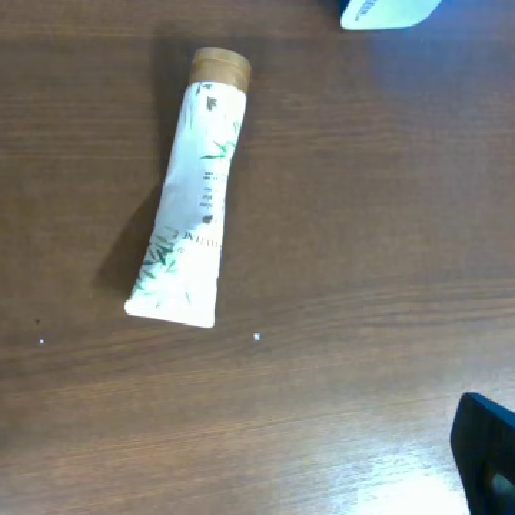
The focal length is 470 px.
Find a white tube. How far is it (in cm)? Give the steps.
Pixel: (173, 295)
Edge pixels: (168, 319), (215, 49)
Size in pixels = sqrt((215 - 168)**2 + (319 - 49)**2) = 274 px
Real size ~ 20.9 cm
Depth = focal length * real size / size in pixels = 470 * 20.9 / 274 = 35.9 cm
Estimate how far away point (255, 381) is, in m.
0.394
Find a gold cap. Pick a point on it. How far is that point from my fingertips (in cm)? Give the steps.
Where the fingertips would meet: at (222, 423), depth ~ 9.5 cm
Gold cap: at (218, 65), depth ~ 34.9 cm
Forward = object depth - fingertip depth = 34.9 - 9.5 = 25.4 cm
Right of the fingertips ~ -0.6 cm
Down from the fingertips ~ -17.9 cm
Distance = sqrt(forward**2 + right**2 + down**2) = sqrt(25.4**2 + (-0.6)**2 + (-17.9)**2) = 31.1 cm
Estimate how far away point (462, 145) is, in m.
0.449
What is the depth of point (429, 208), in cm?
43.8
